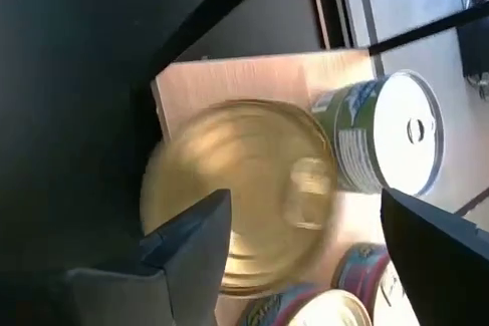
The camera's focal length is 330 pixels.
Q: need to line up on the green-labelled can seen at <379, 116>, how much each way
I need it in cm.
A: right: 4.9, up: 0.4
Q: Is the green-labelled can seen at <379, 116> beyond where the jaws end up after a 6 cm advance along their pointing direction?
A: Yes.
Q: How far off is the tin seen at <307, 305> from whoever took this picture (cm)? Digits only.
A: 18.0
Q: What's the distance between the gripper's fingertips and the gold-lidded can seen at <249, 148> (cm)? Digits only.
A: 7.0
Q: Up or down from the gripper's aim in the wrist cam: how far to the tin seen at <307, 305> (cm)?
A: down: 9.0
